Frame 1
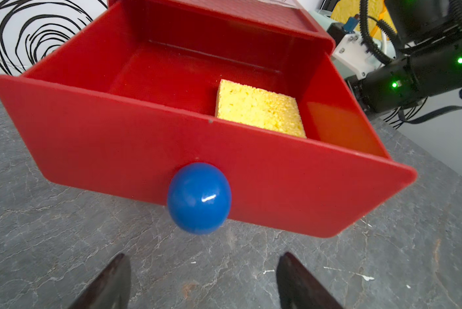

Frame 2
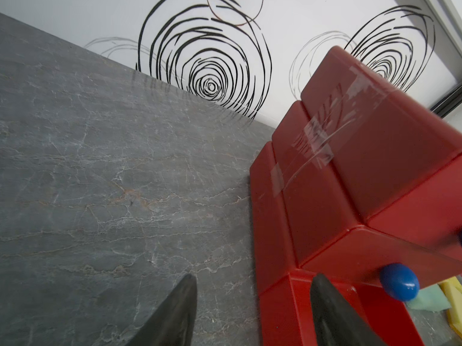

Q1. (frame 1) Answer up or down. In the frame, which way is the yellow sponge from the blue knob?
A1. up

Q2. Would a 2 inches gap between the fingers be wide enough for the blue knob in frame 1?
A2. yes

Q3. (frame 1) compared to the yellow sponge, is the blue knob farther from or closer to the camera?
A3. closer

